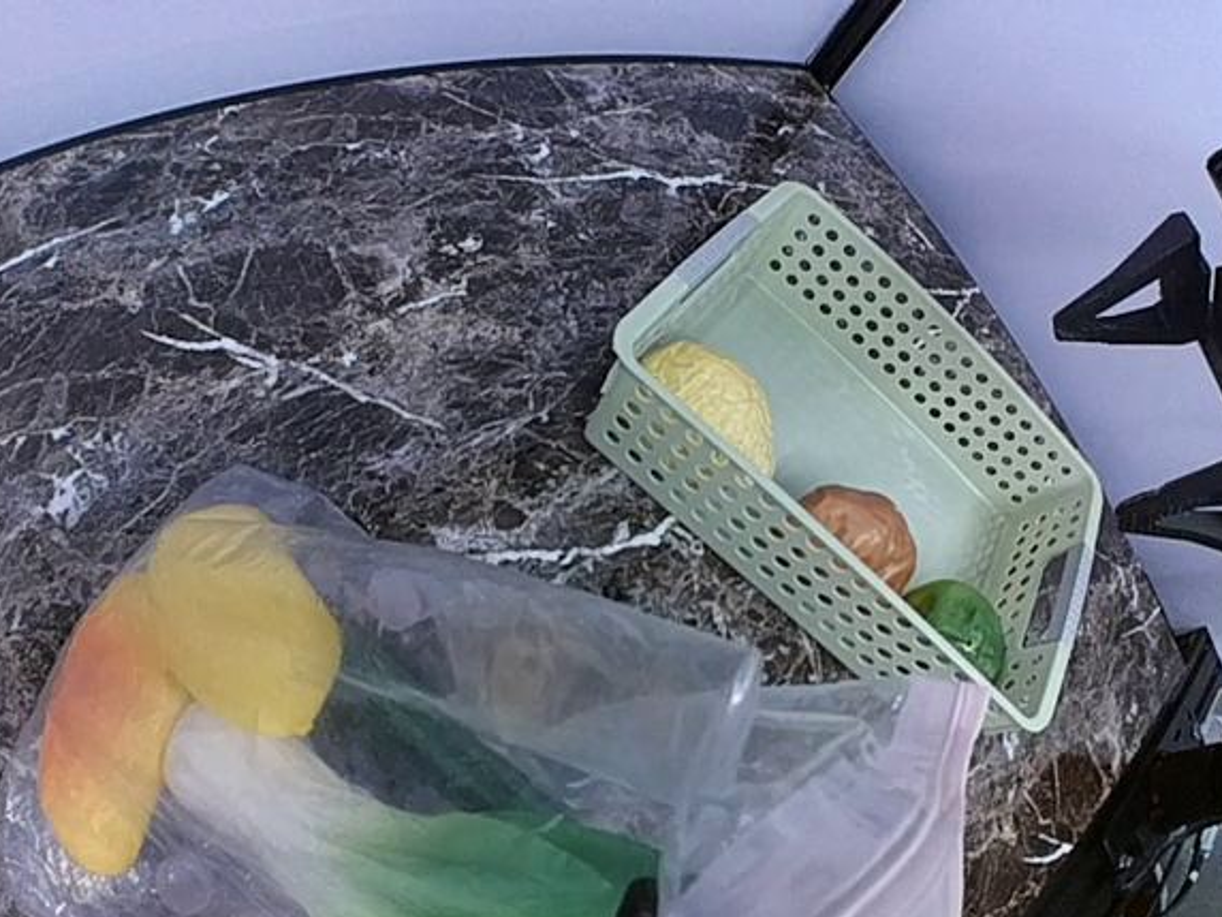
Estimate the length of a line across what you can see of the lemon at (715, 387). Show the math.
Real size ≈ 6.7 cm
Endpoints: (669, 346), (771, 437)
Size in the image = √((771 − 669)² + (437 − 346)²) = 137 px
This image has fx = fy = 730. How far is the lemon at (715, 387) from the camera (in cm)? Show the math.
Distance = focal length × real size / size in the image = 730 × 6.7 / 137 = 35.7 cm
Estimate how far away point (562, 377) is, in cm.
39.5
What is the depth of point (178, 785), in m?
0.209
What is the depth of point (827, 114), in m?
0.634
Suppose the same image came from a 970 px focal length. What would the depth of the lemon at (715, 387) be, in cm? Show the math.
Distance = focal length × real size / size in the image = 970 × 6.7 / 137 = 47.4 cm
